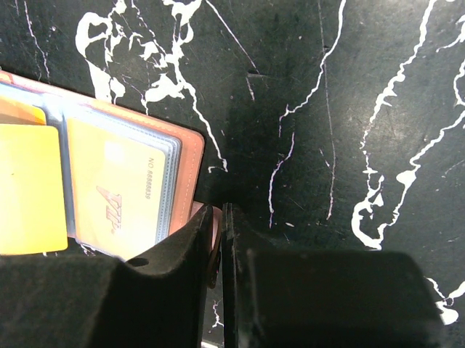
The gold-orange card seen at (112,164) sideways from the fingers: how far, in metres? left by 0.053 m
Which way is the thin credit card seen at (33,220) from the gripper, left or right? left
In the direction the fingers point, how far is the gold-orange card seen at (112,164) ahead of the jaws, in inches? 0.6 in
